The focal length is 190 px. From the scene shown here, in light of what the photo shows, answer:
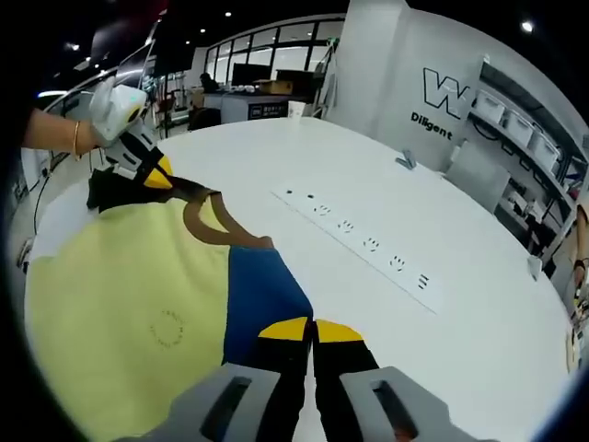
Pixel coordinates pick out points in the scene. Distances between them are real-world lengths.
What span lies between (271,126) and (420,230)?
56.7 cm

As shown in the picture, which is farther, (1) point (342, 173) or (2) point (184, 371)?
(1) point (342, 173)

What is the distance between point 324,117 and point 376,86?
2.721 feet

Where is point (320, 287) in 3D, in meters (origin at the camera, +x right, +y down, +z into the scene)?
(0.015, 0.056, 0.187)

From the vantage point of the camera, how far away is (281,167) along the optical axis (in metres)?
0.365

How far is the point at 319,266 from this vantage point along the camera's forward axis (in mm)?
206

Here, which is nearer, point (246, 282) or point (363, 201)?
point (246, 282)

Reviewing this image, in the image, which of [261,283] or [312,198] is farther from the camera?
[312,198]

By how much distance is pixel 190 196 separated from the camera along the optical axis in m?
0.245

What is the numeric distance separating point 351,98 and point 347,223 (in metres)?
2.379

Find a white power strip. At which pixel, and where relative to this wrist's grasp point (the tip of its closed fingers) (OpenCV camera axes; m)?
(363,246), offset (0.064, -0.036, 0.114)

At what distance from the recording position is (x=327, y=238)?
24.1 cm

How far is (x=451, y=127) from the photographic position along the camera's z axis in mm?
1492

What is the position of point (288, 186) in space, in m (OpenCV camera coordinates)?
(-0.027, -0.073, 0.314)

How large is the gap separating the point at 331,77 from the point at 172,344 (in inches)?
101.07

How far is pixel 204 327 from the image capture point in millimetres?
130

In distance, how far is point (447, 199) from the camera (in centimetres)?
44.6

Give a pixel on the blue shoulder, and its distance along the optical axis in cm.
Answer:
(260, 293), 15.2 cm

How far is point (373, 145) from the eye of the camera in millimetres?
644
